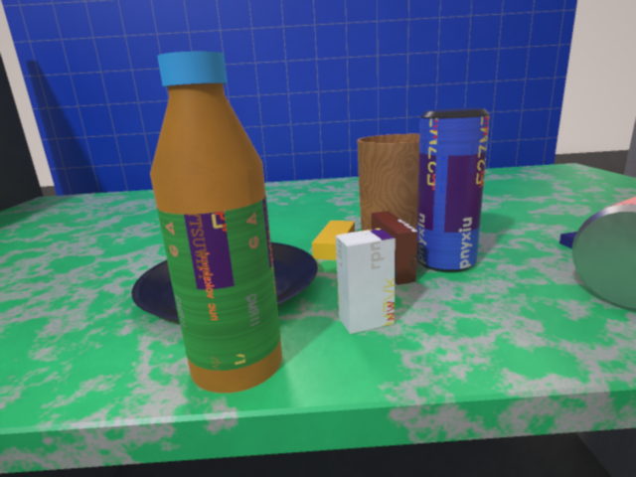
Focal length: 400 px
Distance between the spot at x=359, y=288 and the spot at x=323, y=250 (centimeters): 13.4 cm
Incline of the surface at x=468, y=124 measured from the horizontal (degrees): 90 degrees
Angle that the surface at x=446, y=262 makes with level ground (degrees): 90 degrees
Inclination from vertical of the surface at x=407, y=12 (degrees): 0 degrees
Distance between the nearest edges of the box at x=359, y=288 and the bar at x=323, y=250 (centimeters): 10.0 cm
